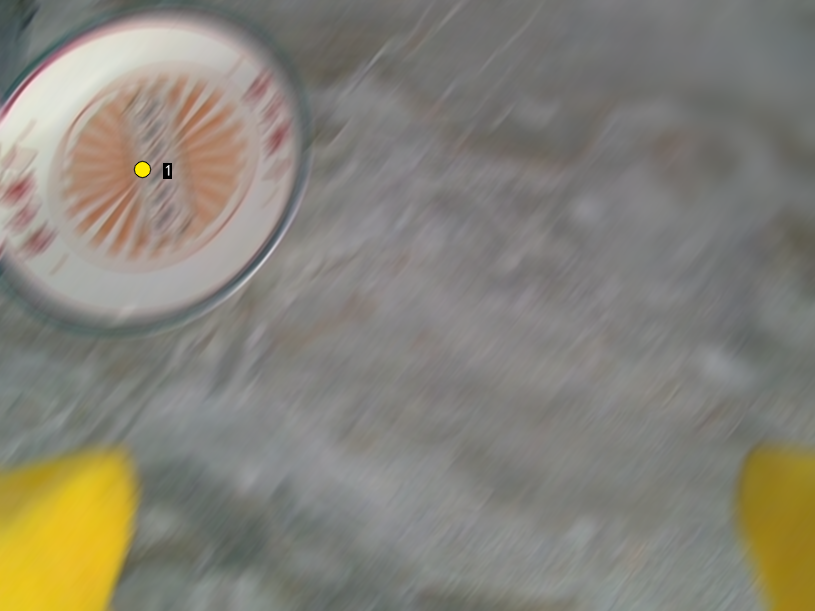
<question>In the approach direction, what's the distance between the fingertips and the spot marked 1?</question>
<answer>11.1in</answer>
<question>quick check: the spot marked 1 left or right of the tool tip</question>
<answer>Left</answer>
